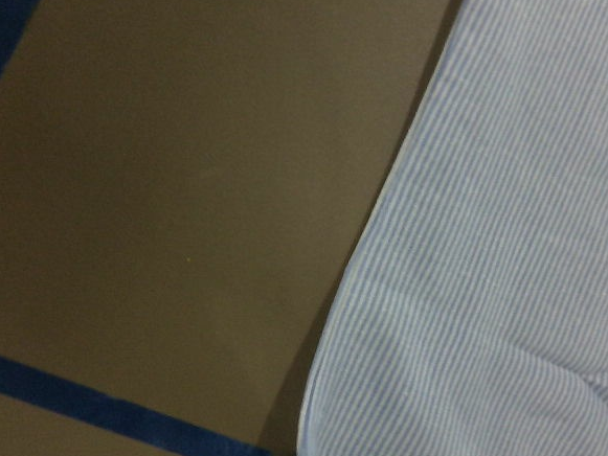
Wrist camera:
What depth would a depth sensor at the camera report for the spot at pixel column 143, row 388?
around 14.5cm

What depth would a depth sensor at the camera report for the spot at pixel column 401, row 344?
around 15.7cm

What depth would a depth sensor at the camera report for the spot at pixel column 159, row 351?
around 14.5cm

